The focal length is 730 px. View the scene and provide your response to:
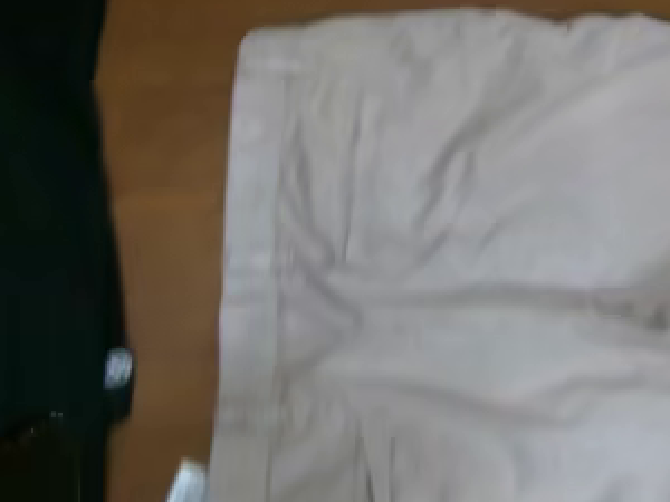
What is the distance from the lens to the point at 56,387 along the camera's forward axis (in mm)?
501

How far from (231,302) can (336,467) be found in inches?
5.25

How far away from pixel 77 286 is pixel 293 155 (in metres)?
0.172

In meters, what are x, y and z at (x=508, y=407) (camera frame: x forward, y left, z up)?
(0.502, -0.121, -0.109)

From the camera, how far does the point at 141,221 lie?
538mm

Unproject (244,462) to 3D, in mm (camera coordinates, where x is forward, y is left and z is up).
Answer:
(503, 58, -140)

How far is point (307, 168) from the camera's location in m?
0.541

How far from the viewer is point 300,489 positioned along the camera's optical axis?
49.9 cm

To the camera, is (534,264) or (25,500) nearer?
(25,500)

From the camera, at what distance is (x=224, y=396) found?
512 millimetres

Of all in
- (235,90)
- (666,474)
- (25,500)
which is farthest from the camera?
(235,90)

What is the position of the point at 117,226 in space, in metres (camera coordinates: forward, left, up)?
(0.538, 0.152, 0.018)

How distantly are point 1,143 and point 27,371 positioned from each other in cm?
15.7

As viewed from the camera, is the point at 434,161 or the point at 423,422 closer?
the point at 423,422

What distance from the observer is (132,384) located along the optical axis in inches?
20.22

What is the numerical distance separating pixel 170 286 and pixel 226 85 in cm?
15.6

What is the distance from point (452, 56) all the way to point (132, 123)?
0.808 feet

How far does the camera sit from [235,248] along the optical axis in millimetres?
531

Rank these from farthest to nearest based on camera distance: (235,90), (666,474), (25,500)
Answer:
(235,90)
(666,474)
(25,500)

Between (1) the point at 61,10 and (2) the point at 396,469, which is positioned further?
(1) the point at 61,10

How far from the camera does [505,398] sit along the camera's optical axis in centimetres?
50.3

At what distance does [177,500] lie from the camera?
1.641 feet

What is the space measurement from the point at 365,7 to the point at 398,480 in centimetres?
35.4
